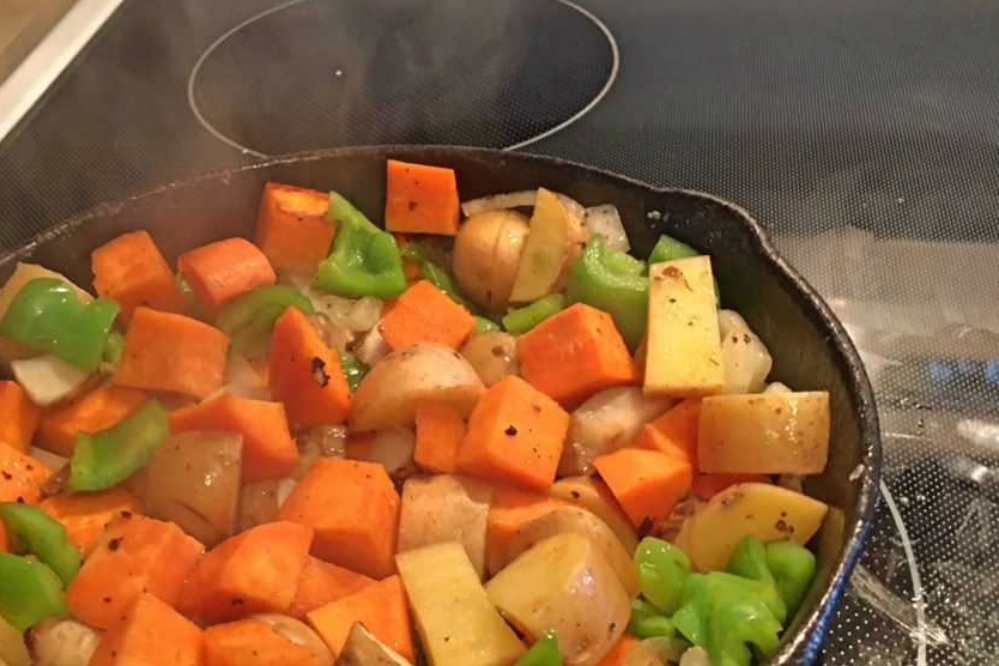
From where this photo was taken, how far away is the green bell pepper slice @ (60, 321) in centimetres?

approximately 49.8 centimeters

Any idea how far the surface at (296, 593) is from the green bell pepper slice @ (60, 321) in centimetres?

approximately 11.4 centimeters

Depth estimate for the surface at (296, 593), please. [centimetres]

approximately 46.0 centimeters

